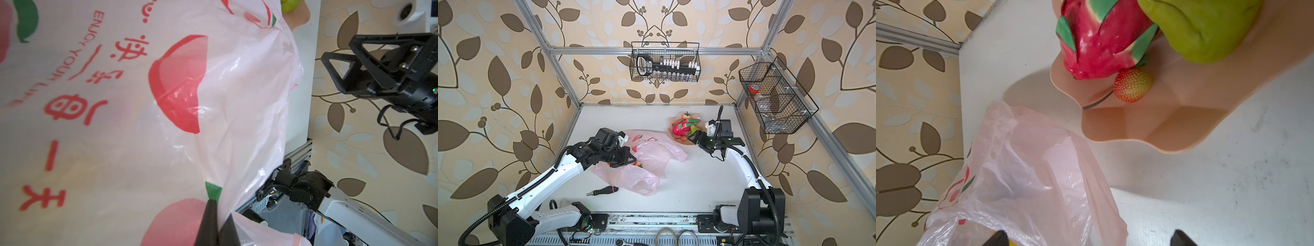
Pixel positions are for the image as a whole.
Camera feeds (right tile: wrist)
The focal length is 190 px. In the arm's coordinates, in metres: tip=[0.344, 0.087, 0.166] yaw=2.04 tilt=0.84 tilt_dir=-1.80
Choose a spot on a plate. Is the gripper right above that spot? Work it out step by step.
Plate: pixel (1181, 123)
Going straight down, the gripper lands at: (1180, 183)
Gap right in the picture ≈ 0.014 m
Gap up in the picture ≈ 0.059 m
Picture right, in the arm's axes = (cos(yaw), sin(yaw)) = (cos(2.04), sin(2.04)) = (-0.452, 0.892)
Picture up, in the arm's axes = (-sin(yaw), cos(yaw)) = (-0.892, -0.452)
Move = gap right × picture right + gap up × picture up = 0.014 × (-0.452, 0.892) + 0.059 × (-0.892, -0.452) = (-0.059, -0.014) m
New position = tip + move = (0.344, 0.087) + (-0.059, -0.014) = (0.285, 0.073) m
Distance to move = √((-0.059)² + (-0.014)²) = 0.061 m
Lined up (within 0.02 m)? 0.061 ≥ 0.02, so no
